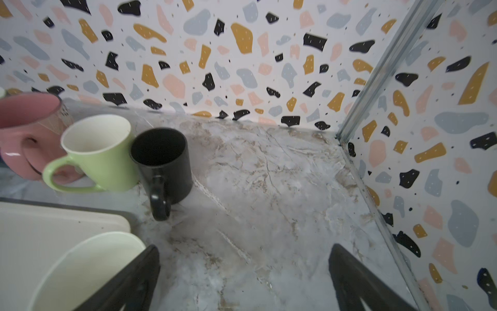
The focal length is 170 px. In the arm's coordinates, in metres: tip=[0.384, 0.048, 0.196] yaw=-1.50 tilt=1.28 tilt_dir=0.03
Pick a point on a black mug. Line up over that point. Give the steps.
Black mug: at (159, 147)
Going straight down, the gripper lands at: (225, 309)
Offset right in the picture ≈ -0.127 m
Offset up in the picture ≈ 0.188 m
Picture right, in the arm's axes = (cos(yaw), sin(yaw)) = (cos(-1.50), sin(-1.50)) = (0.071, -0.997)
Picture up, in the arm's axes = (-sin(yaw), cos(yaw)) = (0.997, 0.071)
Move = offset right × picture right + offset up × picture up = -0.127 × (0.071, -0.997) + 0.188 × (0.997, 0.071) = (0.178, 0.140) m
New position = tip + move = (0.384, 0.048) + (0.178, 0.140) = (0.562, 0.188) m
Length of the move = √(0.178² + 0.140²) = 0.226 m
Lined up before moving (within 0.02 m)? 0.226 ≥ 0.02, so no
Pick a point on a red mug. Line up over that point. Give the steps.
Red mug: at (38, 150)
Going straight down, the gripper lands at: (225, 309)
Offset right in the picture ≈ -0.271 m
Offset up in the picture ≈ 0.147 m
Picture right, in the arm's axes = (cos(yaw), sin(yaw)) = (cos(-1.50), sin(-1.50)) = (0.071, -0.997)
Picture up, in the arm's axes = (-sin(yaw), cos(yaw)) = (0.997, 0.071)
Move = offset right × picture right + offset up × picture up = -0.271 × (0.071, -0.997) + 0.147 × (0.997, 0.071) = (0.127, 0.281) m
New position = tip + move = (0.384, 0.048) + (0.127, 0.281) = (0.511, 0.329) m
Length of the move = √(0.127² + 0.281²) = 0.308 m
Lined up before moving (within 0.02 m)? 0.308 ≥ 0.02, so no
